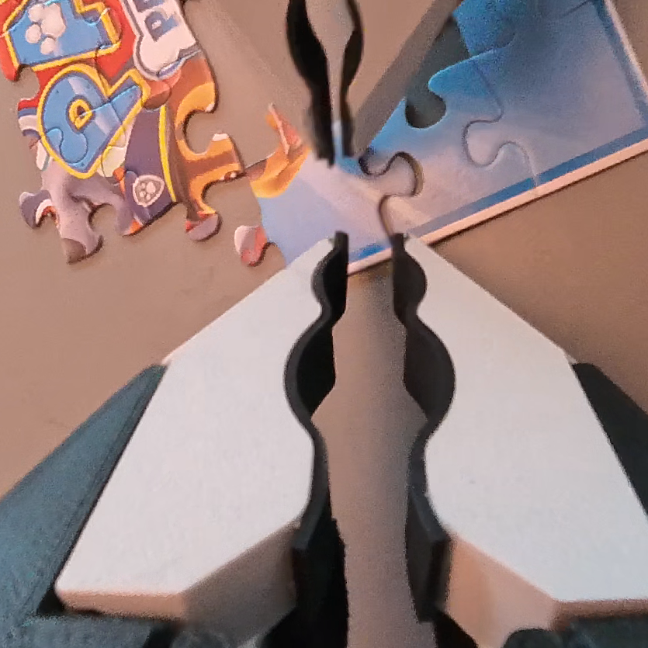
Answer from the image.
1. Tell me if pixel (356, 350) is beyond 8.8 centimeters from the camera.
yes
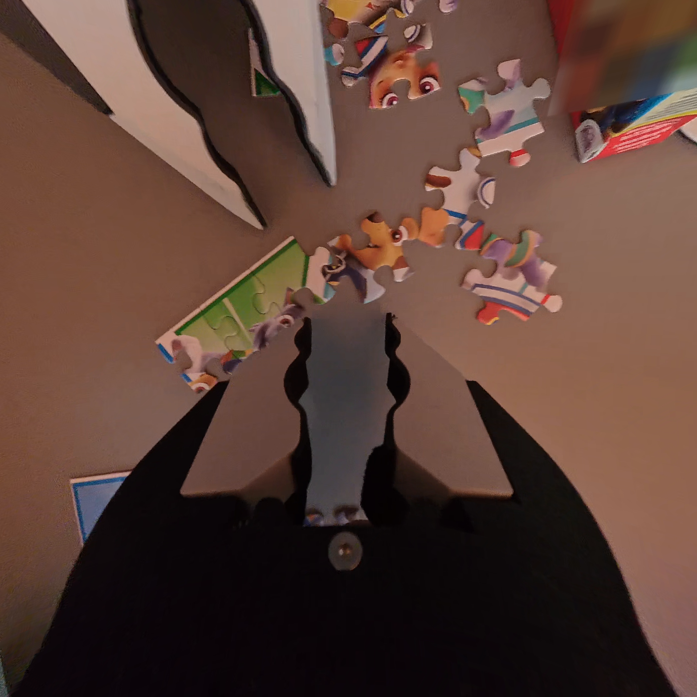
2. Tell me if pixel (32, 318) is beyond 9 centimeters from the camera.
yes
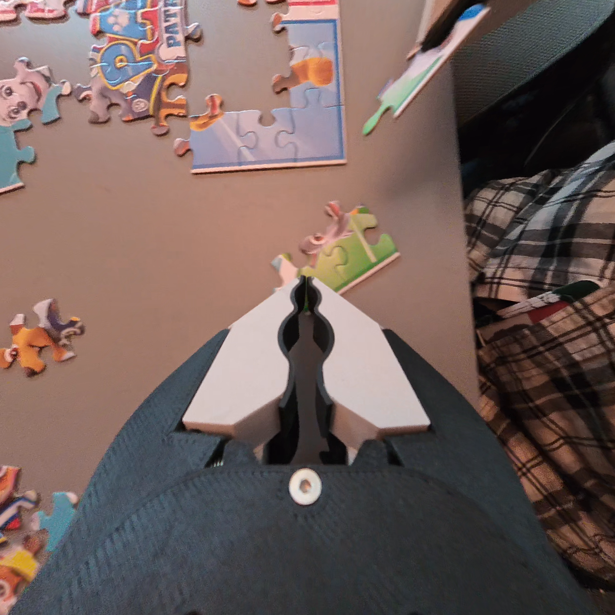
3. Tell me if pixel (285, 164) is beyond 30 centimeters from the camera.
no
